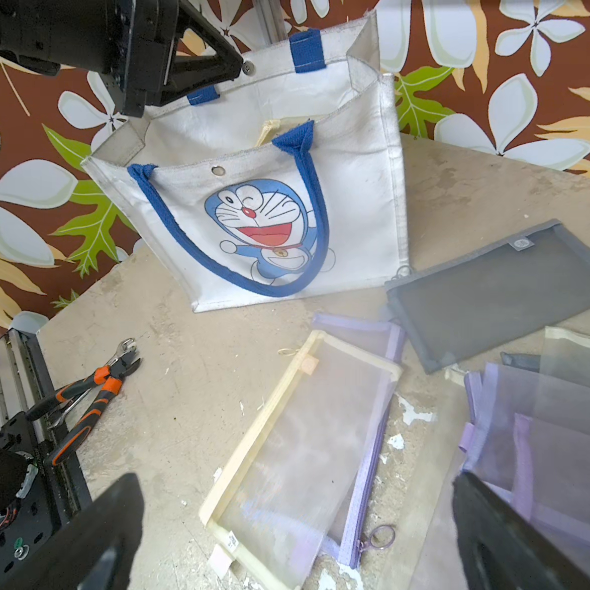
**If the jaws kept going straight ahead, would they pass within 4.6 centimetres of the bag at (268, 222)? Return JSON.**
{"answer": true}

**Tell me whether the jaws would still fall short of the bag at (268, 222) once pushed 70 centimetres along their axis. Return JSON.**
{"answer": false}

